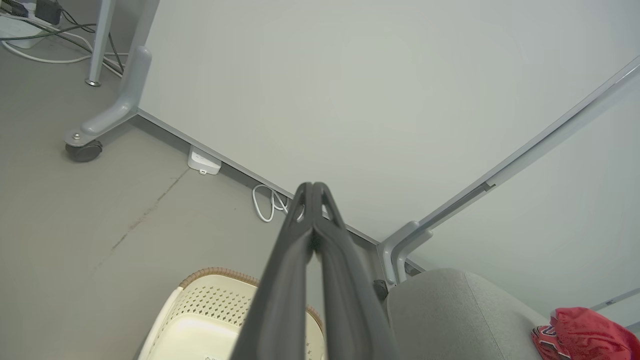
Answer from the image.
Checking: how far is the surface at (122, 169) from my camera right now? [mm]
About 591 mm
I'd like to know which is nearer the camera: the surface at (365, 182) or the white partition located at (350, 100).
The white partition located at (350, 100)
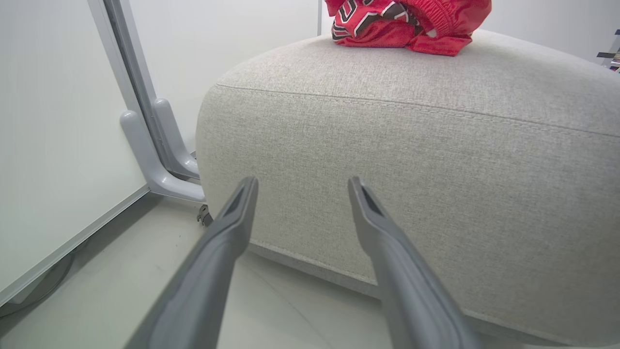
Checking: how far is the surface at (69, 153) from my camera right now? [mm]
About 368 mm
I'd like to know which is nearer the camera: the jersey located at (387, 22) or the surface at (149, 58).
The jersey located at (387, 22)
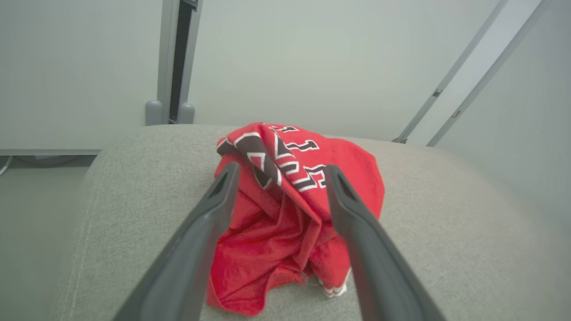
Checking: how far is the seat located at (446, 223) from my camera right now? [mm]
About 308 mm
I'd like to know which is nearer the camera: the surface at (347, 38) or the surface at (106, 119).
The surface at (106, 119)
